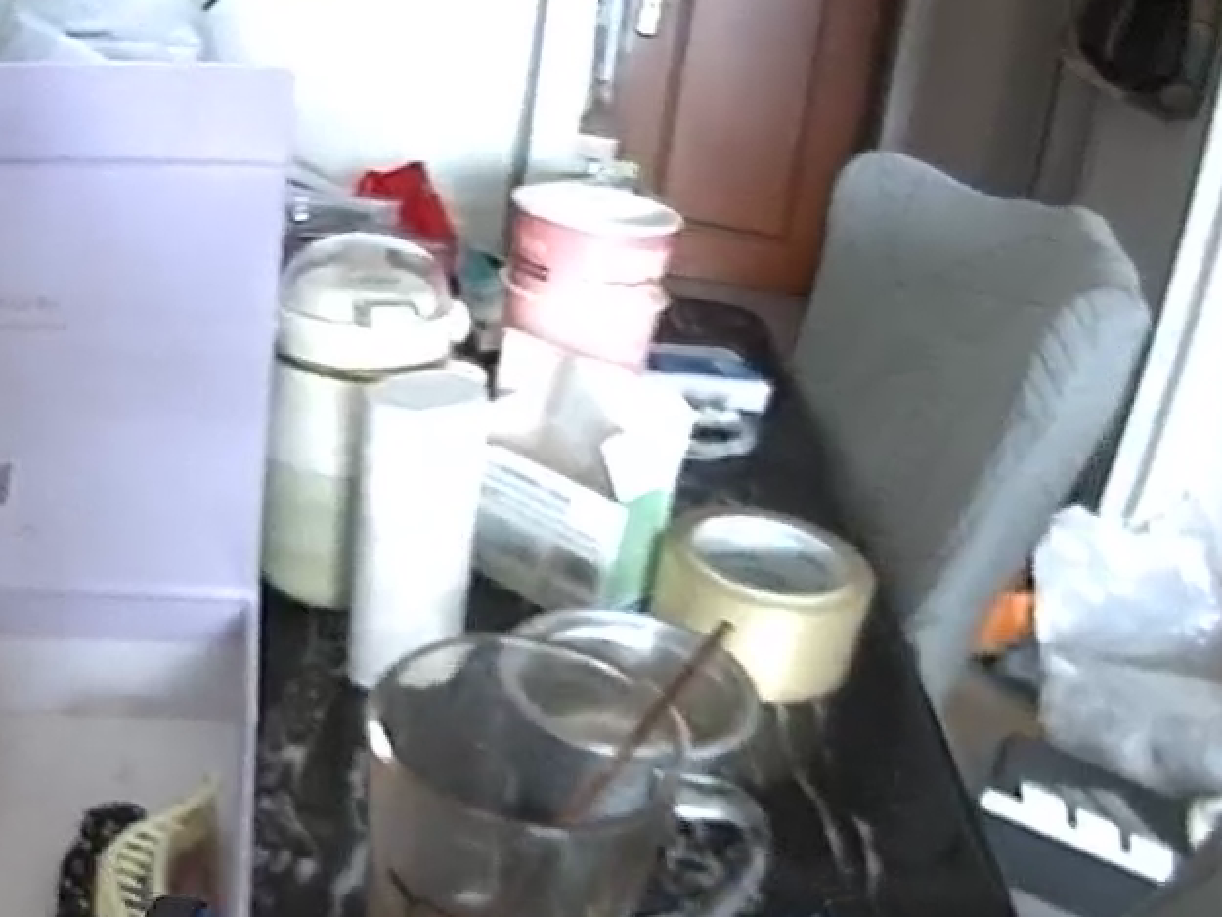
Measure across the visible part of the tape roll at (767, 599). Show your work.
True span ~ 9.8 cm
Opposite edges: (657, 571), (859, 639)
Apparent span = sqrt((859 - 657)**2 + (639 - 571)**2) = 213 px
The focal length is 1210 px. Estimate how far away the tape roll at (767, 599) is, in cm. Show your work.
Distance from the camera = focal length * true span / apparent span = 1210 * 9.8 / 213 = 55.7 cm
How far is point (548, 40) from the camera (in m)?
1.018
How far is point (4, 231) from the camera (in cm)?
49.1
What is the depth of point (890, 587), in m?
0.689
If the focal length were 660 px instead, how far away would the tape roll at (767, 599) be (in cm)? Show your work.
Distance from the camera = focal length * true span / apparent span = 660 * 9.8 / 213 = 30.4 cm
